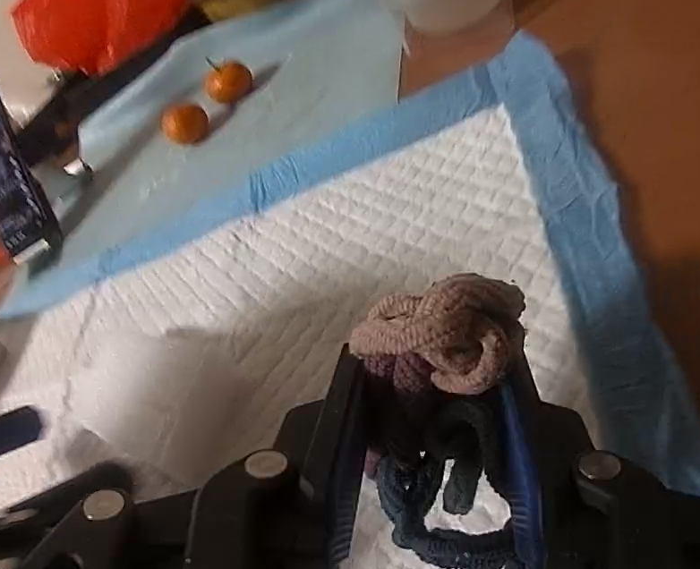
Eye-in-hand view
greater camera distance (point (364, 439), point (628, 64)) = Point (628, 64)
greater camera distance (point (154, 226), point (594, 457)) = Point (154, 226)
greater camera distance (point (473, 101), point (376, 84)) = Point (376, 84)
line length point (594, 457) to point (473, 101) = 0.202 metres
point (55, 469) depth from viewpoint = 0.254 metres
